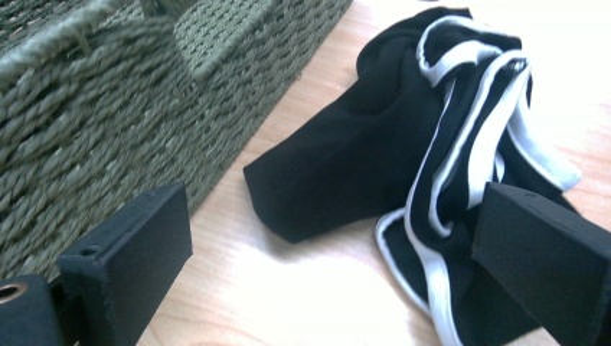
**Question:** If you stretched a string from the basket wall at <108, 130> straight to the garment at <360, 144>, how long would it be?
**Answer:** ~11.3 centimetres

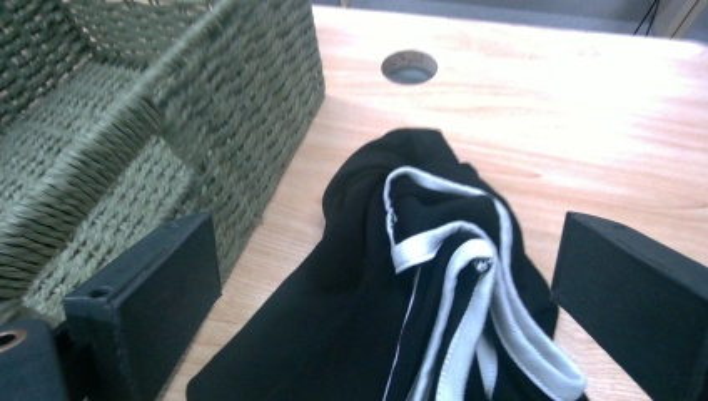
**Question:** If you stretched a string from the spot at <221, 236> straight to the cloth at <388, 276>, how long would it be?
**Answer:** ~10.3 centimetres

